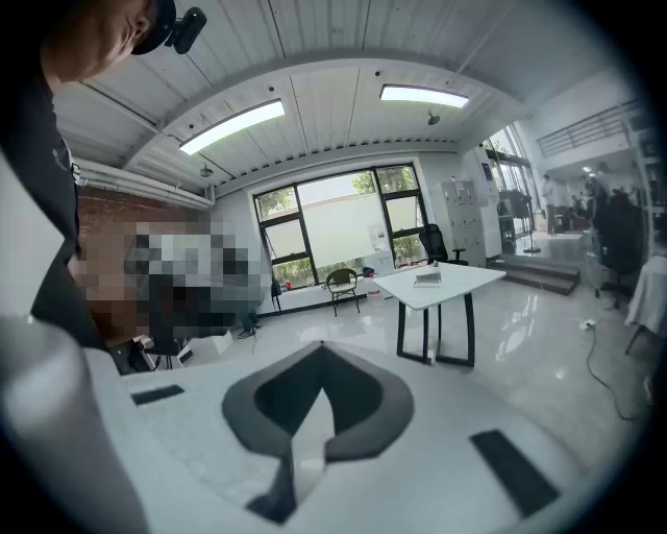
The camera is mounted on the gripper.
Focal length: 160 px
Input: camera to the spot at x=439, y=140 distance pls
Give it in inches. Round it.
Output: approx. 94 inches
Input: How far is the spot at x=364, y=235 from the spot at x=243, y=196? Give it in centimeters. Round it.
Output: approx. 256 centimeters
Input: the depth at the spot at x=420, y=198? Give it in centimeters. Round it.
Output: approx. 297 centimeters
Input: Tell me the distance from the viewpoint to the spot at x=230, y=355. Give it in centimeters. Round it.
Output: approx. 175 centimeters
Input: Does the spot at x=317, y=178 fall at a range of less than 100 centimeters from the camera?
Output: no
